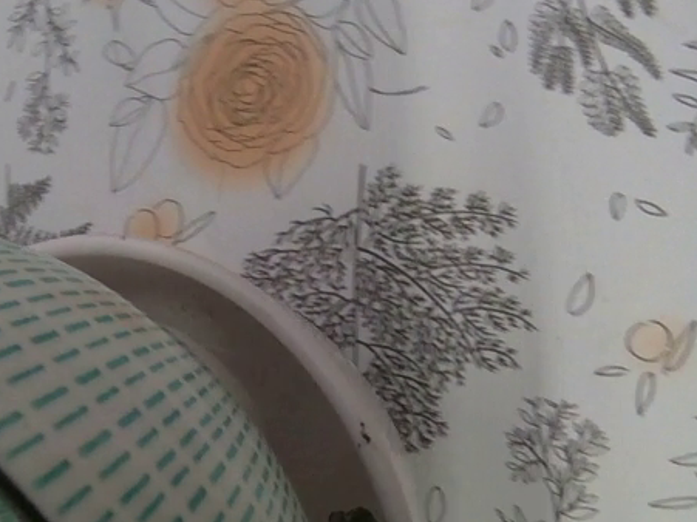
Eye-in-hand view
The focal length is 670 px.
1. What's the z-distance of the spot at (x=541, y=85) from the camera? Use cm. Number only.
13.8
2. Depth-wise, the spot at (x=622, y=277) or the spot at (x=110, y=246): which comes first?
spot at (x=622, y=277)
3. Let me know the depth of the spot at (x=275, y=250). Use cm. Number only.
15.3
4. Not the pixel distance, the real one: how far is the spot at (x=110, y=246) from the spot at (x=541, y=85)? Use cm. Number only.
10.7
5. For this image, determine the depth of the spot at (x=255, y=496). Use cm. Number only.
6.9
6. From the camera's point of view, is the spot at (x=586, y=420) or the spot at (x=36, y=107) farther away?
spot at (x=36, y=107)
